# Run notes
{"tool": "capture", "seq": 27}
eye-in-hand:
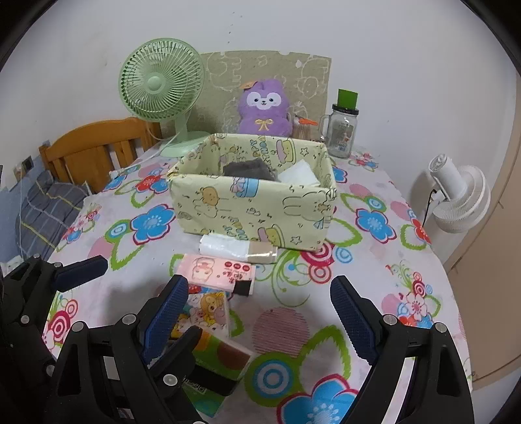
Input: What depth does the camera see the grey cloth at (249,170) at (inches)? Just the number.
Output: 10.4
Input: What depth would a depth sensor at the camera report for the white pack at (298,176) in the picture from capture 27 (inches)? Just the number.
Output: 10.5
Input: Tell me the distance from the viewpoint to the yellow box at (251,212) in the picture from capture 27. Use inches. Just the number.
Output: 8.8
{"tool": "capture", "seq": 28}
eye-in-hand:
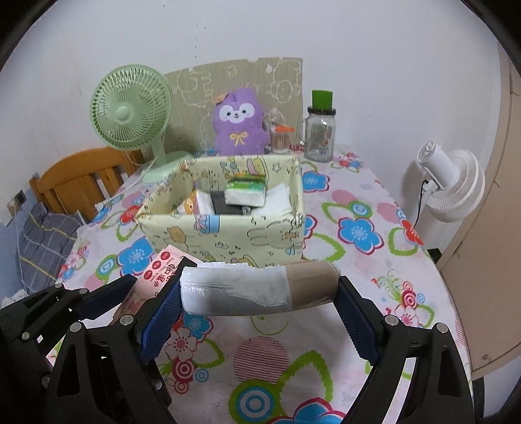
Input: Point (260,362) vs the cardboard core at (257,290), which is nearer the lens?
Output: cardboard core at (257,290)
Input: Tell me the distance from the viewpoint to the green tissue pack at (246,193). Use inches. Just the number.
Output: 10.2
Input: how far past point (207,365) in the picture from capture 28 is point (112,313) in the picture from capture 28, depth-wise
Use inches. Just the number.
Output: 1.5
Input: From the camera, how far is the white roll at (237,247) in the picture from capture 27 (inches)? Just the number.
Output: 9.6
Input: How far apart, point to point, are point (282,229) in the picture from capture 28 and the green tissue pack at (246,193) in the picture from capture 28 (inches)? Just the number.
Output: 3.5
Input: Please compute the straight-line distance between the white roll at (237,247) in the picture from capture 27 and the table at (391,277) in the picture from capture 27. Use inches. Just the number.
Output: 8.3
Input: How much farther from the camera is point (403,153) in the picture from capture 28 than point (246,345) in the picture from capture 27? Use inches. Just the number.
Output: 16.0
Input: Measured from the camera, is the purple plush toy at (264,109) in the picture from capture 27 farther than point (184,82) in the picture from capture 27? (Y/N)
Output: Y
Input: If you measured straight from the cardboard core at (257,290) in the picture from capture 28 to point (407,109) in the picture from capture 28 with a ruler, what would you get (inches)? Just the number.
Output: 30.1
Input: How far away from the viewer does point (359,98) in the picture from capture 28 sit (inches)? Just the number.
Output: 18.9
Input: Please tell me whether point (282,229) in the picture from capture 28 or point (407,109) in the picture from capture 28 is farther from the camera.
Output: point (407,109) in the picture from capture 28
